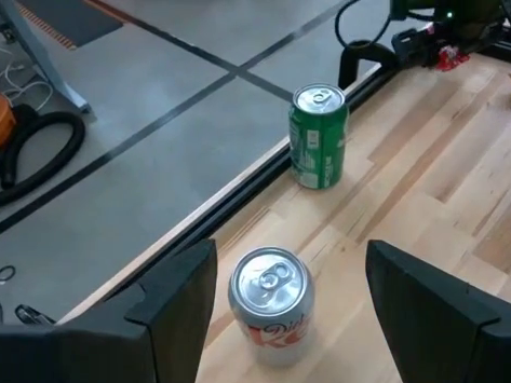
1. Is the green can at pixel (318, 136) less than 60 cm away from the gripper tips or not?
yes
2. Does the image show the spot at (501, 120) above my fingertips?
yes
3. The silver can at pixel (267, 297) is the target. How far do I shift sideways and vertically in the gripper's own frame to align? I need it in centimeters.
left: 1 cm and down: 9 cm
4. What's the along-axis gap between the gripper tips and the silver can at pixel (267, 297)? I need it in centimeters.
11 cm
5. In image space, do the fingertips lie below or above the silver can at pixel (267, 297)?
above
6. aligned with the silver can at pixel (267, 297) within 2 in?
no
